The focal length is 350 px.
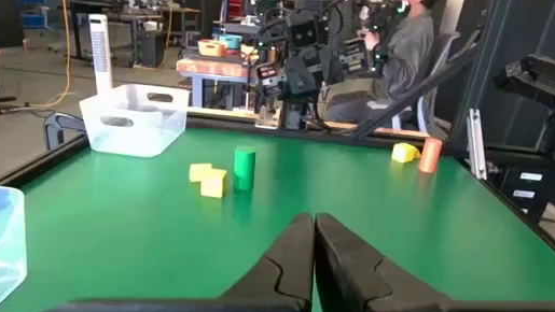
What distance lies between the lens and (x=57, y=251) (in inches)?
14.15

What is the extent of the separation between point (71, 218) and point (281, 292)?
0.435 m

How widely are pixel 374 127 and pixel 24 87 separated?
415.8cm

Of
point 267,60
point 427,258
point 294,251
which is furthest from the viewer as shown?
point 267,60

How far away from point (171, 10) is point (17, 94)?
2.381 meters

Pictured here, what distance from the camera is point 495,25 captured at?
0.661m

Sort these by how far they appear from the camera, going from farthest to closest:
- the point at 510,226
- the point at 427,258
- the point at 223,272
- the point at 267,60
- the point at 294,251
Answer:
the point at 267,60, the point at 510,226, the point at 427,258, the point at 223,272, the point at 294,251

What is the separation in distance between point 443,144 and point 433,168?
0.129 metres

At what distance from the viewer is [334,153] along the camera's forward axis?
2.302 ft

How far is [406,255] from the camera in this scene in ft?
1.330

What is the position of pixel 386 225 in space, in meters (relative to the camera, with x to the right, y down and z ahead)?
(0.147, 0.094, 0.464)

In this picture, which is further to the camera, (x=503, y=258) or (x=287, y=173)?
(x=287, y=173)

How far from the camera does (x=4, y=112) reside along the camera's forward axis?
3.264 meters

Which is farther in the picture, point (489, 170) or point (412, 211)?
point (489, 170)

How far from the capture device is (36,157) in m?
0.531

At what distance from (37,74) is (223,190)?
4726 mm

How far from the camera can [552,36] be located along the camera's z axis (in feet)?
8.039

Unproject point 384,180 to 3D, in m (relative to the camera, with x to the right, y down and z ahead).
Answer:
(0.185, 0.042, 0.600)

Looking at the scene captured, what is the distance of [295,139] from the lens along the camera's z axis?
2.485ft

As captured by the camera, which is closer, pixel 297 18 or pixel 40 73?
pixel 297 18

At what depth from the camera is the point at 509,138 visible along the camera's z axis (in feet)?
9.571

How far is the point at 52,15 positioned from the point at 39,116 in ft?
7.495

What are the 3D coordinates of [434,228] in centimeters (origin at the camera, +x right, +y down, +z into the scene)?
(21.4, 9.9, 46.6)
